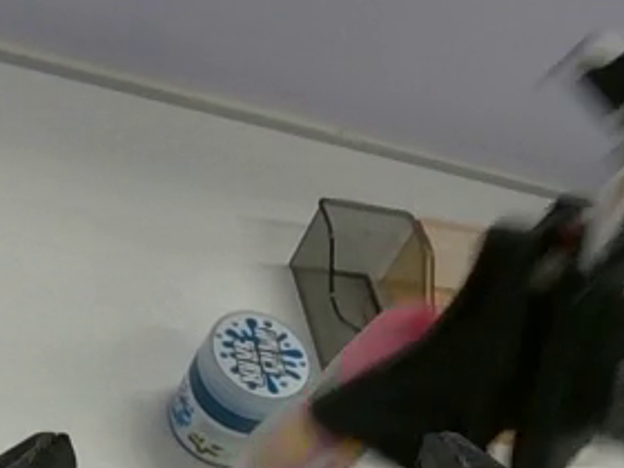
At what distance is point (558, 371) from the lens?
0.906 feet

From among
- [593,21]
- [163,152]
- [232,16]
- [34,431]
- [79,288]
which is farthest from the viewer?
[593,21]

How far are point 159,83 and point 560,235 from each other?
0.56 meters

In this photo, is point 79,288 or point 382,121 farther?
point 382,121

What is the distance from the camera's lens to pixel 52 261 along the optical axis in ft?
1.84

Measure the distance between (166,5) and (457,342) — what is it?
1.683ft

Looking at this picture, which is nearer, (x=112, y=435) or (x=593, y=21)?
(x=112, y=435)

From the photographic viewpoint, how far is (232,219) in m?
0.67

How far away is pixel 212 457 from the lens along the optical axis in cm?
49.7

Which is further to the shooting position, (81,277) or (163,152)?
(163,152)

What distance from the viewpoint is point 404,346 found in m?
0.32

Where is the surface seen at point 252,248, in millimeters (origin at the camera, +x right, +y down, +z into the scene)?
(-44, 12, 654)

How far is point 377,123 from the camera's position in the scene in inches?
33.63

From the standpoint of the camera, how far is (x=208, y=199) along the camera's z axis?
2.209 feet

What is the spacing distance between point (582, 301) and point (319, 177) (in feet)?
1.63

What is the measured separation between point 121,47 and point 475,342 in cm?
53.7

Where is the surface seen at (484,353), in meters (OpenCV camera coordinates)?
(0.058, 0.040, 0.291)

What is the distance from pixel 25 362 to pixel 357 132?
1.473 feet

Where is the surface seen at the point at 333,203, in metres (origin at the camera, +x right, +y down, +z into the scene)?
(0.014, -0.020, 0.623)

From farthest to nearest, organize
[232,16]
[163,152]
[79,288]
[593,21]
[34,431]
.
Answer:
[593,21] > [232,16] > [163,152] > [79,288] > [34,431]

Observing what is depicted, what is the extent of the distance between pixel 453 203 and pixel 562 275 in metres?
0.55

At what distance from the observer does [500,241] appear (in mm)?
281

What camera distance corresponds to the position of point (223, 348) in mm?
477
